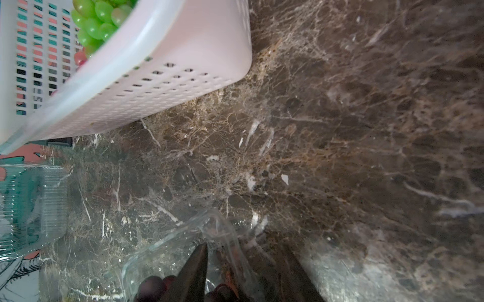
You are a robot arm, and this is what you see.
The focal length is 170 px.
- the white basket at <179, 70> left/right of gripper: left
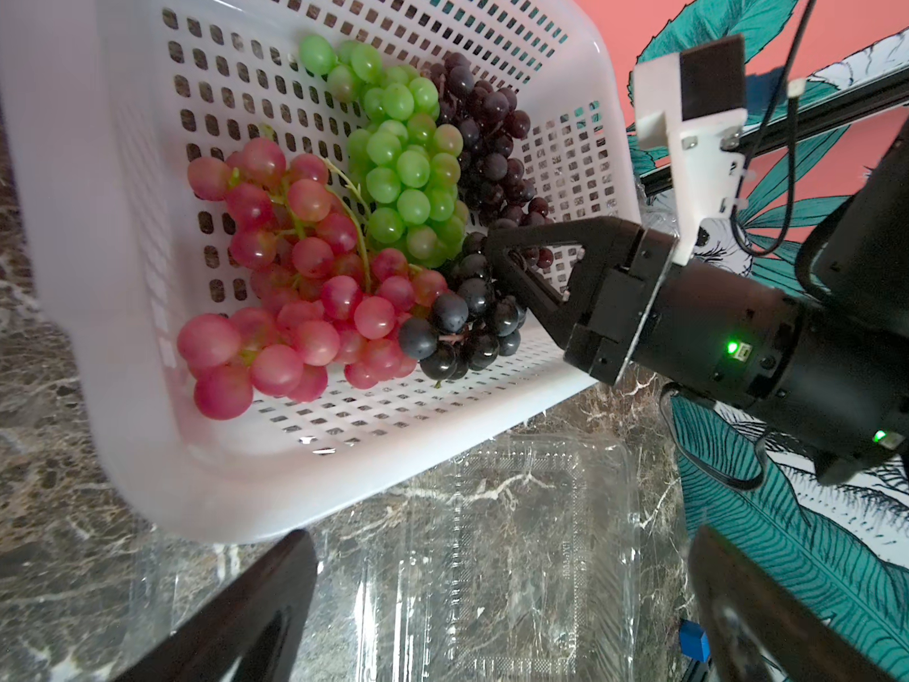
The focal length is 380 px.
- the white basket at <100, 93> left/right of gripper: left
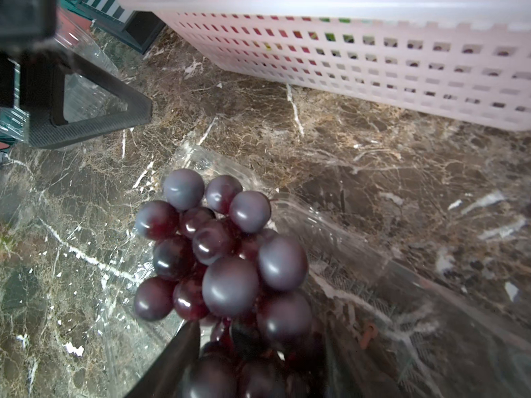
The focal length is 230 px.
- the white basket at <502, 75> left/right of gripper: right
